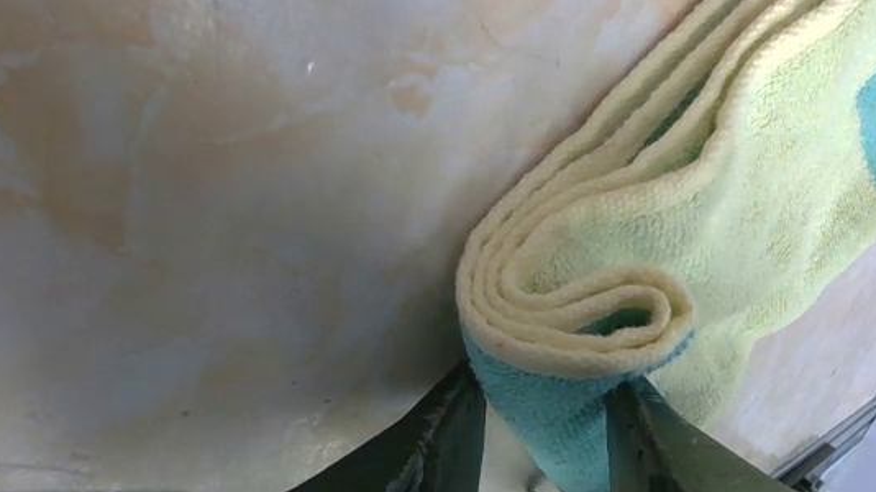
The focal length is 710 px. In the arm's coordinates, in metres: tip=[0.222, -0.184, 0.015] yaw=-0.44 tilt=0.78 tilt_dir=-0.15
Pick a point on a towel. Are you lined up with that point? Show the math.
Towel: at (743, 166)
Where the gripper would land if lowered vertically: (539, 377)
Offset right in the image ~ 0.052 m
Offset up in the image ~ 0.035 m
Image right, in the arm's axes = (cos(yaw), sin(yaw)) = (cos(-0.44), sin(-0.44)) = (0.905, -0.426)
Image up, in the arm's axes = (-sin(yaw), cos(yaw)) = (0.426, 0.905)
Move = offset right * image right + offset up * image up = 0.052 * (0.905, -0.426) + 0.035 * (0.426, 0.905) = (0.062, 0.010) m
Target = tip + move = (0.222, -0.184) + (0.062, 0.010) = (0.284, -0.174) m
Distance to move = sqrt(0.062**2 + 0.010**2) = 0.063 m
Lined up (within 0.02 m)? 0.063 >= 0.02, so no
